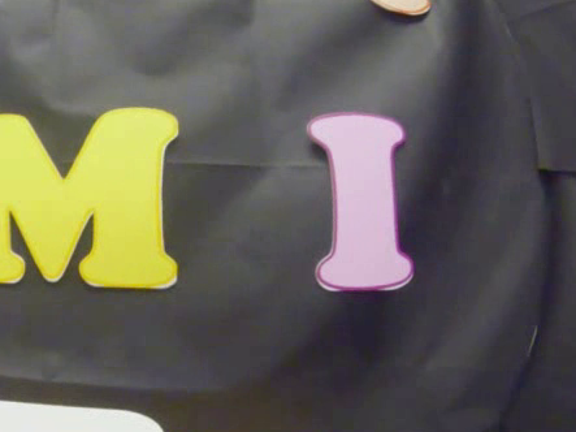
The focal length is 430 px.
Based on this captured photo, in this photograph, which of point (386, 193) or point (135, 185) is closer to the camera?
point (135, 185)

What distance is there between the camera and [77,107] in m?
0.559

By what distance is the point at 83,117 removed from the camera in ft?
1.835

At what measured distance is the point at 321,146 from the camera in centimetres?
64.2

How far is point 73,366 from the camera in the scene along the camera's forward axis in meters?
0.519

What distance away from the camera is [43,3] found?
56.4cm

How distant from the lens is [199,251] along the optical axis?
1.935ft

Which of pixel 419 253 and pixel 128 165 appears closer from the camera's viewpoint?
pixel 128 165

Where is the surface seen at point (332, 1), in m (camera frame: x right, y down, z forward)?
(0.137, -0.434, 0.676)

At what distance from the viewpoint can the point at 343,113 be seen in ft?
2.146

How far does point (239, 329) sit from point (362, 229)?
25.0 centimetres

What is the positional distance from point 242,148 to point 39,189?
311 mm

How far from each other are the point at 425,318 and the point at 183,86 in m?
0.576

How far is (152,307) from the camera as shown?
0.565 m

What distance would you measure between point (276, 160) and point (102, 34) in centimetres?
36.5

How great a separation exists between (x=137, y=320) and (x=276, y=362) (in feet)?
0.752

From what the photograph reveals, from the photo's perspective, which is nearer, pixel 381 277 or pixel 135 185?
pixel 135 185

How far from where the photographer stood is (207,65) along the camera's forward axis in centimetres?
62.6

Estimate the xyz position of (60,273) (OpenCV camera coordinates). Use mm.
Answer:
(-323, 93, 527)

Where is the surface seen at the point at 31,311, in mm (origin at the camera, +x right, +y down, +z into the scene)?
(-366, 158, 507)

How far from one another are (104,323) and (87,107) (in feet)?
1.229
